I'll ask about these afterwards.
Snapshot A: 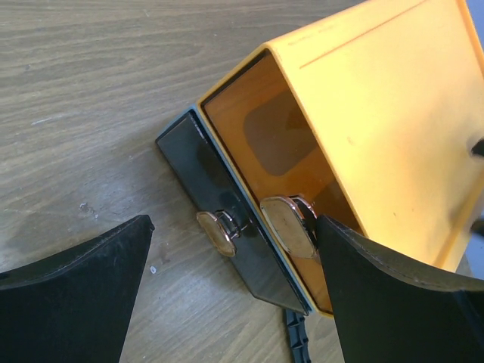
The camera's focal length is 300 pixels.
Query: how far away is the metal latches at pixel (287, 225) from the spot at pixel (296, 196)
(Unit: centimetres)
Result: 1.5 cm
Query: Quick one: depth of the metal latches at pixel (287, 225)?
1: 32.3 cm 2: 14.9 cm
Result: 2
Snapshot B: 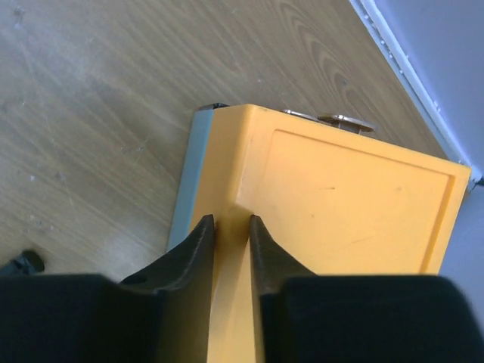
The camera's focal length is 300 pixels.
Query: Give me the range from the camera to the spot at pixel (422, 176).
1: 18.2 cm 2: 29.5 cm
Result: 1
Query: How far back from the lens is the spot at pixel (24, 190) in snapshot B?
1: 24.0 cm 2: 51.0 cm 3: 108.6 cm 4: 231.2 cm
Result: 1
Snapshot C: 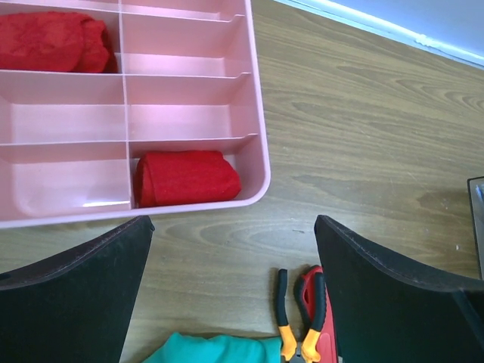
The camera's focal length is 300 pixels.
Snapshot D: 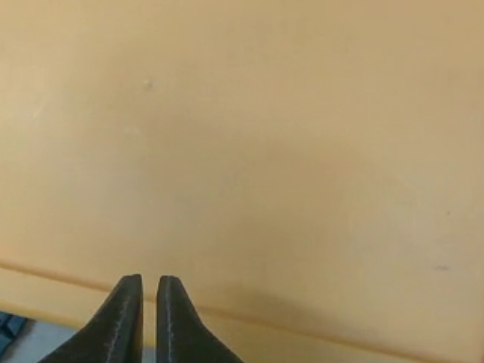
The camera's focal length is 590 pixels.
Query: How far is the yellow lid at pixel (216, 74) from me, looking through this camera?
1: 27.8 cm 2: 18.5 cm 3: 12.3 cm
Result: 2
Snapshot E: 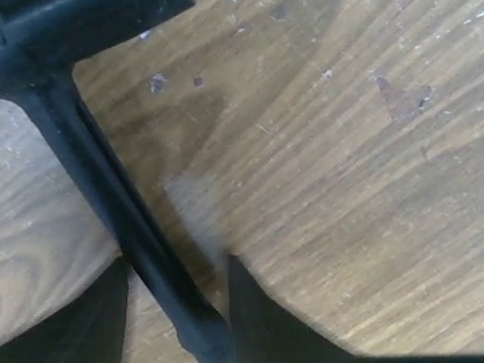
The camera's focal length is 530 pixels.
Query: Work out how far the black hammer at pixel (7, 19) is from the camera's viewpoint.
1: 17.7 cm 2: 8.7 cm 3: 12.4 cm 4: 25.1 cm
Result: 2
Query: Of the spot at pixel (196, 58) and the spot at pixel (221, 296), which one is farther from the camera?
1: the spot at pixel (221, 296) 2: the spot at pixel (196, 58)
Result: 1
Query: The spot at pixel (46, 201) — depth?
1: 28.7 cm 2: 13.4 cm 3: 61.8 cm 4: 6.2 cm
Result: 2
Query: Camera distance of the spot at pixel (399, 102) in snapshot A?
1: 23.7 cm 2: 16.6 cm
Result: 2
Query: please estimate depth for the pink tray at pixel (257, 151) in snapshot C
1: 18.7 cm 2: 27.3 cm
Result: 2
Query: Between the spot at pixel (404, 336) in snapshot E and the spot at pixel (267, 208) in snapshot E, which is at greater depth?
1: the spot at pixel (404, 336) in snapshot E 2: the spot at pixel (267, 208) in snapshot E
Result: 1
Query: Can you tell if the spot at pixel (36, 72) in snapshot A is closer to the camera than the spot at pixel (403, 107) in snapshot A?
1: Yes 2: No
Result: 2
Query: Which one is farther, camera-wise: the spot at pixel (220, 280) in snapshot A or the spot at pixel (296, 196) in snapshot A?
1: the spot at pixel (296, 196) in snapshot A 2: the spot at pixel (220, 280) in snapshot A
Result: 2
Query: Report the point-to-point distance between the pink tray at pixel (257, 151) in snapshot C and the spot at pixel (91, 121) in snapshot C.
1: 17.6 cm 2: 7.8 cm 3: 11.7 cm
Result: 1
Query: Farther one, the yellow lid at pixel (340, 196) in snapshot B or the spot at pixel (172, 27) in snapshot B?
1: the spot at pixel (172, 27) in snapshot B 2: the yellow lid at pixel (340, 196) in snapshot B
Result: 1
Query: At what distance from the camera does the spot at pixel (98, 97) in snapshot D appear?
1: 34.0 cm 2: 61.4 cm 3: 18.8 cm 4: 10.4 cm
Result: 3
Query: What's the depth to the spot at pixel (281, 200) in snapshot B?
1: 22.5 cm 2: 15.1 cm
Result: 2
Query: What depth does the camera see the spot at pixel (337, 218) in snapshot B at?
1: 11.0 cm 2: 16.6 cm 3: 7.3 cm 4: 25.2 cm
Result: 2
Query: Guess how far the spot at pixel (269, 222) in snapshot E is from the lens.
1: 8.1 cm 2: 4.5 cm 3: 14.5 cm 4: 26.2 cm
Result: 3
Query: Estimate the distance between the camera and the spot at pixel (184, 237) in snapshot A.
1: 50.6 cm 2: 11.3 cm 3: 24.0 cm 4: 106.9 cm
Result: 3
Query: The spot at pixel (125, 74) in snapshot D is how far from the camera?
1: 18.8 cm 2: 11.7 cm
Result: 1
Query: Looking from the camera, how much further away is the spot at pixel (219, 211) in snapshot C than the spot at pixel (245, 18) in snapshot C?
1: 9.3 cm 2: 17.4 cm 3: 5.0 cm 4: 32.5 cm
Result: 3
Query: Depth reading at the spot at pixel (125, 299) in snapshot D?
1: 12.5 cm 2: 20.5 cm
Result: 1
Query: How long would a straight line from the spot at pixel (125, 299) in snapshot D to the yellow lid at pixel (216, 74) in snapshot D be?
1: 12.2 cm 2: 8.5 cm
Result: 2
